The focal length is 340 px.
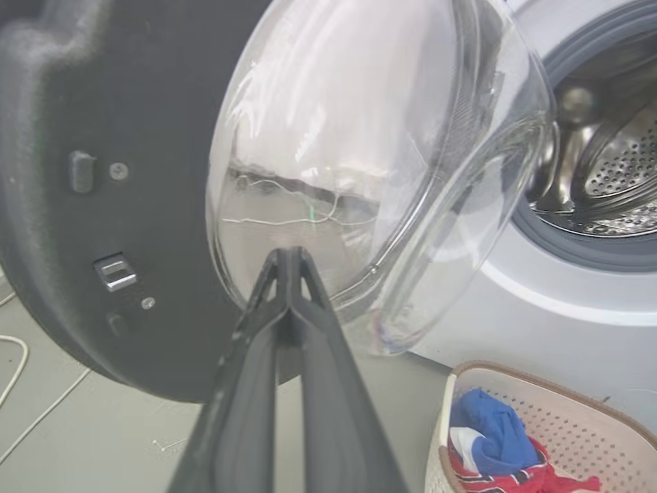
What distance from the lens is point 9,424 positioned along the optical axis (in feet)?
1.698

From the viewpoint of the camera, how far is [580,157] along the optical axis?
2.558ft

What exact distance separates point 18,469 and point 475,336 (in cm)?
79.1

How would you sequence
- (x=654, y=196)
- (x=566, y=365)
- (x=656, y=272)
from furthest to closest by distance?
1. (x=654, y=196)
2. (x=566, y=365)
3. (x=656, y=272)

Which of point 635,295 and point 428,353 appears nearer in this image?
point 635,295

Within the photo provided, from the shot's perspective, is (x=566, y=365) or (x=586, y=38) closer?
(x=586, y=38)

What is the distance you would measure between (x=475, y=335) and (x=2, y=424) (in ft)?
2.792

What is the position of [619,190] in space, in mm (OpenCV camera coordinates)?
(648, -125, 785)

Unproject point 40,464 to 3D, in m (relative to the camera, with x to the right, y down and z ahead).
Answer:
(-0.457, 0.349, 0.479)

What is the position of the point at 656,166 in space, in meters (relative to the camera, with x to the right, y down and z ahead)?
(0.691, -0.170, 0.736)

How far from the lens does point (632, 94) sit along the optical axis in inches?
27.19

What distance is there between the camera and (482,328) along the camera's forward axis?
62.1cm

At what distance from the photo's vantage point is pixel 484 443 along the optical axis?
16.93 inches

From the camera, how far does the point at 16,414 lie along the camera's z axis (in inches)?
20.99

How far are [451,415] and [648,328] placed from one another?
318 millimetres

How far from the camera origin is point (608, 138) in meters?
0.746

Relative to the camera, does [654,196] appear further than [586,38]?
Yes

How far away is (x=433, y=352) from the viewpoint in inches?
27.22

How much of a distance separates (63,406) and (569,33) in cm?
94.8

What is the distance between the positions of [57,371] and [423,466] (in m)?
0.695

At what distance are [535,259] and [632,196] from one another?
42.2cm

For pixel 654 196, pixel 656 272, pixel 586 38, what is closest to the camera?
pixel 586 38

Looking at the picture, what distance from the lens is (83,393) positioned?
58.3 centimetres
